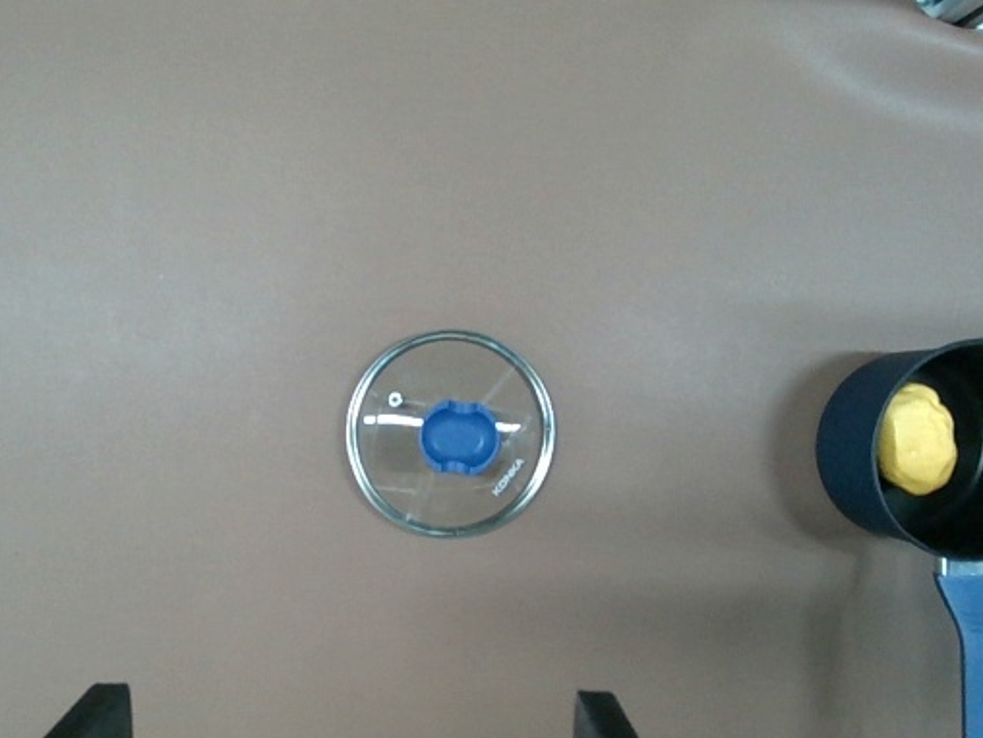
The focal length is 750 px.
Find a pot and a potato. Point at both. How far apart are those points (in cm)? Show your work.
Pot: pixel (862, 452), depth: about 57.4 cm
Potato: pixel (914, 444), depth: about 60.0 cm
Difference in the image plane: about 5.9 cm
Depth difference = 60.0 - 57.4 = 2.6 cm
Distance = sqrt(difference in the image plane^2 + depth difference^2) = sqrt(5.9^2 + 2.6^2) = 6.4 cm
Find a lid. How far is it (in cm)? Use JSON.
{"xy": [502, 471], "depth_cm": 63.2}
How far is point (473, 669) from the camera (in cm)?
63.9
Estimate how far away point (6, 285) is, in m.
0.603
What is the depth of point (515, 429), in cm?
63.0
